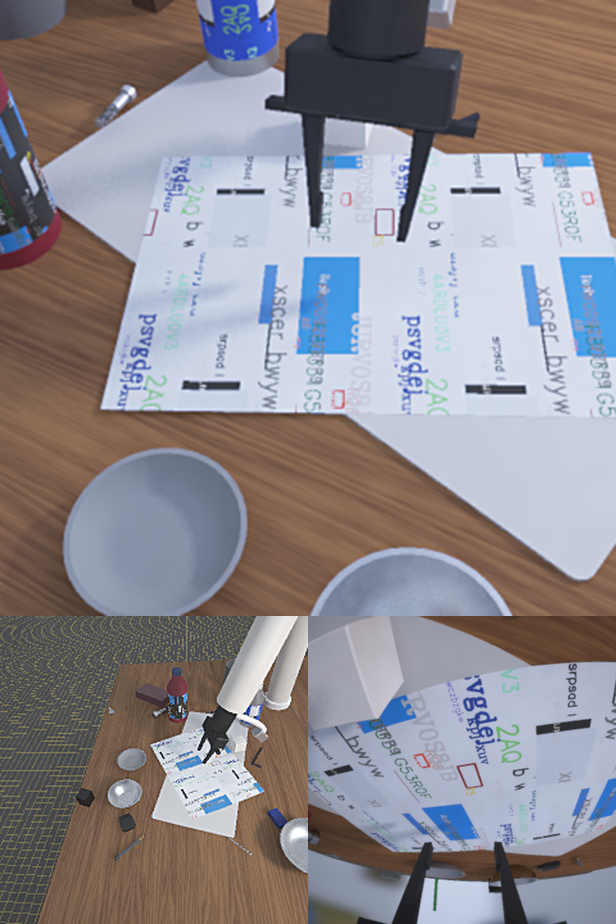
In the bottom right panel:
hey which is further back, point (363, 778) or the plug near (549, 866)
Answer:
The plug near (549, 866)
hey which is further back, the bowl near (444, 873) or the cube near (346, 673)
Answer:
The bowl
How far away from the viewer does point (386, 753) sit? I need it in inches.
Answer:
5 inches
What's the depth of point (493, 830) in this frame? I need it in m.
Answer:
0.19 metres
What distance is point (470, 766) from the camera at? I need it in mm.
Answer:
121 millimetres
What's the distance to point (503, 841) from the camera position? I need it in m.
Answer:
0.21 metres
